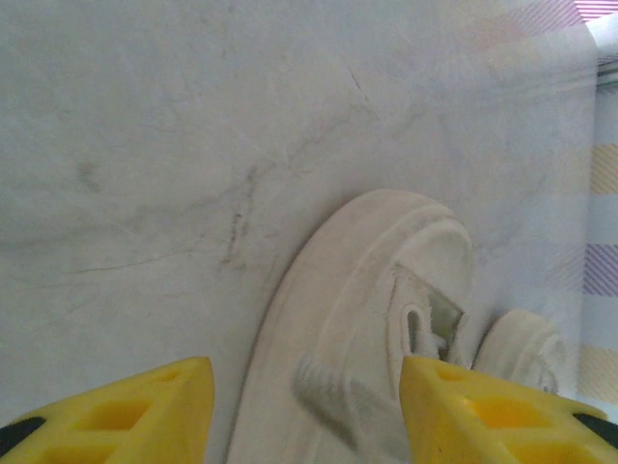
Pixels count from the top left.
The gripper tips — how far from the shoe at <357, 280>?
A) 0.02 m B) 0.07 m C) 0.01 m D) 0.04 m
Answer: B) 0.07 m
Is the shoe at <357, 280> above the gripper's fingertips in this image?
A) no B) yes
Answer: B) yes
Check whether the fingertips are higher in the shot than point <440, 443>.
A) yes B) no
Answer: A) yes
